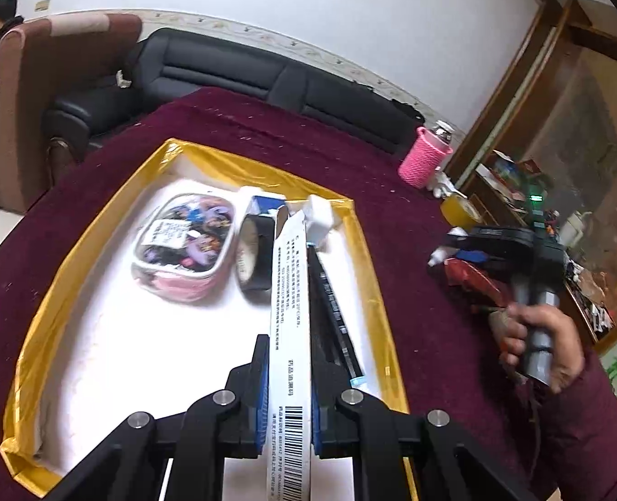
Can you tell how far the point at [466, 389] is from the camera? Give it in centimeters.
25.0 centimeters.
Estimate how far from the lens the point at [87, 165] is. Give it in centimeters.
23.0 centimeters.
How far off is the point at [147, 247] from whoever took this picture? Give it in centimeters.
17.1 centimeters.
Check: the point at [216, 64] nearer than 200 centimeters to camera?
Yes.
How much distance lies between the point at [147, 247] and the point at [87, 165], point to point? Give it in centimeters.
17.6 centimeters.
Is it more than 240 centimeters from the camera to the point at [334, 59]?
No.
